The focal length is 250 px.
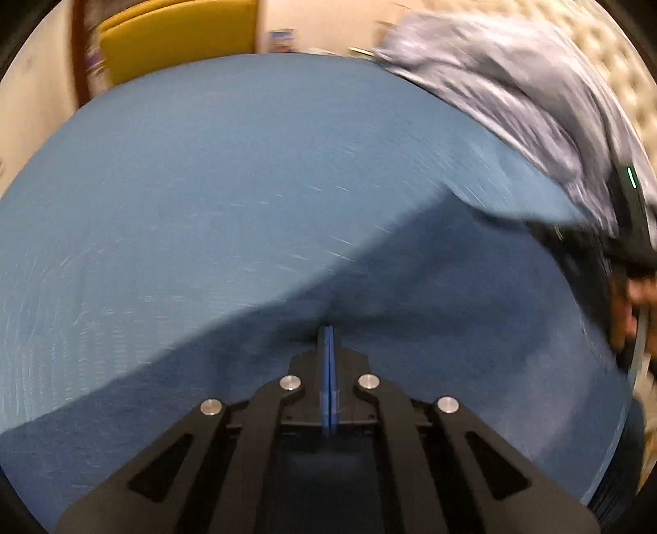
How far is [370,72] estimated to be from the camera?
2.516 feet

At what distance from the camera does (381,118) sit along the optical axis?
0.351 meters

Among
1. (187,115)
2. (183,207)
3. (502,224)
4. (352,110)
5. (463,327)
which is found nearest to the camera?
(463,327)

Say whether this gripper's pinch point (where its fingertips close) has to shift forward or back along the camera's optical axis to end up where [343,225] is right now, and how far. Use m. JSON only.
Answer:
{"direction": "forward", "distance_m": 0.049}

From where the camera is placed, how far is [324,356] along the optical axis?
9.7cm

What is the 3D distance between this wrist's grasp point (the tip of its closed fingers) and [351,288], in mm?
31

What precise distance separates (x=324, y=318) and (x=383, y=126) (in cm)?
32.0

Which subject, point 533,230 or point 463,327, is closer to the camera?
point 463,327

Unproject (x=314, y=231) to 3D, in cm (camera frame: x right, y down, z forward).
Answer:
(-1.0, -2.7, 17.2)

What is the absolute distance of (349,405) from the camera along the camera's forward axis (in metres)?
0.072

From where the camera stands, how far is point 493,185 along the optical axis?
27.9 centimetres

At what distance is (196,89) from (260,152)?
423 millimetres

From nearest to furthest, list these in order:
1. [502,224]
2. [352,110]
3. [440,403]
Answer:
1. [440,403]
2. [502,224]
3. [352,110]

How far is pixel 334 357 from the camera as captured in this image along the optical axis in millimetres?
97

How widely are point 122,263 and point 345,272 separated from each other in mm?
155

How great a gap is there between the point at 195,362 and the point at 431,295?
0.455 ft

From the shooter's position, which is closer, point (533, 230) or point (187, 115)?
point (533, 230)

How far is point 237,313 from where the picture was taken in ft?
0.419

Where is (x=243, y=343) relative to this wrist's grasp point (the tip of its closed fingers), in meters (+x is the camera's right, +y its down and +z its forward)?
(-0.042, 0.002, -0.013)

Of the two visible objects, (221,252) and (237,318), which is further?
(221,252)

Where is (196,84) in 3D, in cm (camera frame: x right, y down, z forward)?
(-34.1, -47.9, 45.7)

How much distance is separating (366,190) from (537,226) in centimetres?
20.7

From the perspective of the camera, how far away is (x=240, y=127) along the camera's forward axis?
10.65 inches

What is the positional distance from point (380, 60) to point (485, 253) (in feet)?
4.350

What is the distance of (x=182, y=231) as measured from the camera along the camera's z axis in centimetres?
15.7

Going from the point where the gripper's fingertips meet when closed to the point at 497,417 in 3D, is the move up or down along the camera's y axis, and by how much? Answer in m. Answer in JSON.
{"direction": "down", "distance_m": 0.049}

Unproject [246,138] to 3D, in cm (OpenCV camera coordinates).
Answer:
(-9.4, -15.0, 25.1)
